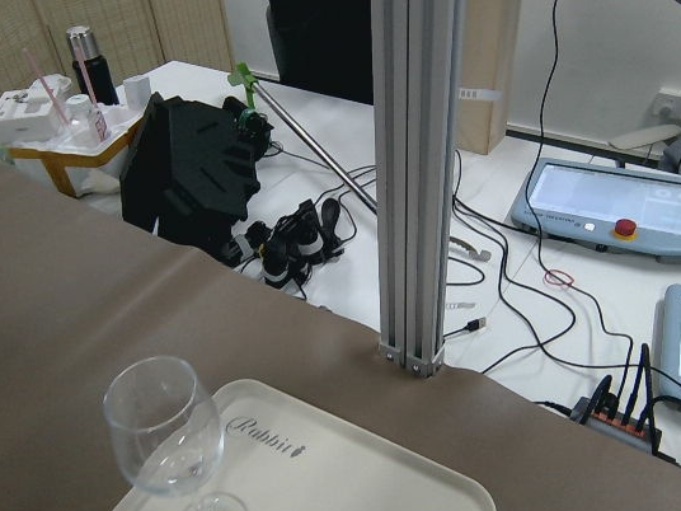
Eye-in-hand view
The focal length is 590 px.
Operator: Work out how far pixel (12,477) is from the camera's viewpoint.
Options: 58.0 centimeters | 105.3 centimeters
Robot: 58.0 centimeters
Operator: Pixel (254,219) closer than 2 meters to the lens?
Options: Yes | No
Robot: Yes
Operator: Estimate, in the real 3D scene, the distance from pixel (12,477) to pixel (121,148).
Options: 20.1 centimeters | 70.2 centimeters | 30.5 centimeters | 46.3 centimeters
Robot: 70.2 centimeters
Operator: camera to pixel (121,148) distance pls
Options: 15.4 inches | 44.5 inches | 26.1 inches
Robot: 44.5 inches
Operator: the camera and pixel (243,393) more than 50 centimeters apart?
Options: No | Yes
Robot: Yes
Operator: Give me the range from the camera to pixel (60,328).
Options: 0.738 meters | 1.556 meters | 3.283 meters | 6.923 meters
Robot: 0.738 meters
